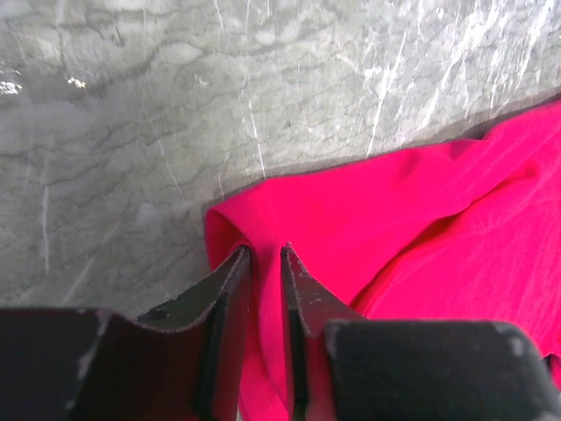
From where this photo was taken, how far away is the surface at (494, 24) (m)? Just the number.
0.24

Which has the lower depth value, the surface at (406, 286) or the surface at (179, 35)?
surface at (179, 35)

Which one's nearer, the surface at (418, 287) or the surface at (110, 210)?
surface at (110, 210)

